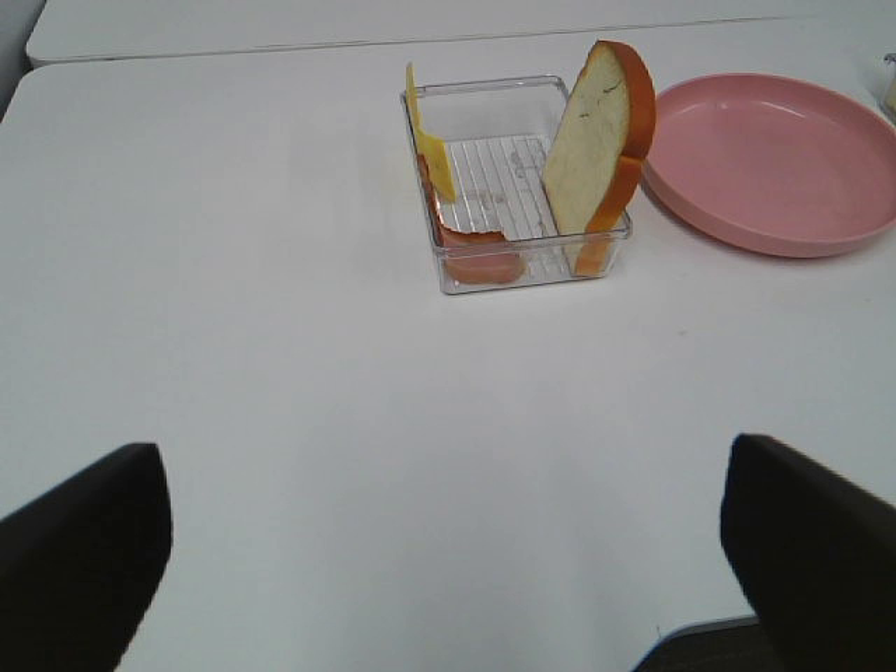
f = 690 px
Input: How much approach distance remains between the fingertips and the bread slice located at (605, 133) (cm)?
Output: 34.7 cm
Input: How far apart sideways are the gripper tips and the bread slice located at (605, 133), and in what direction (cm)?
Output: Right by 10.7 cm
